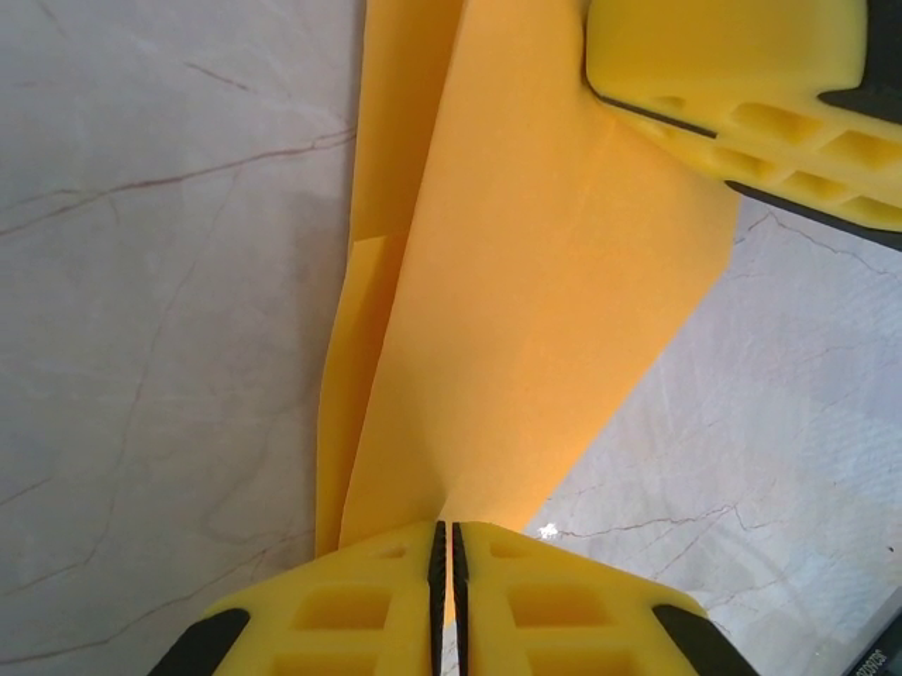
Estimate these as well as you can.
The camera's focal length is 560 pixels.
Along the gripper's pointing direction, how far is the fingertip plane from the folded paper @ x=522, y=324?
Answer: 2.0 centimetres.
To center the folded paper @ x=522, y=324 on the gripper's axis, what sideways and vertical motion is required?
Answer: Right 1.3 centimetres / up 3.2 centimetres.
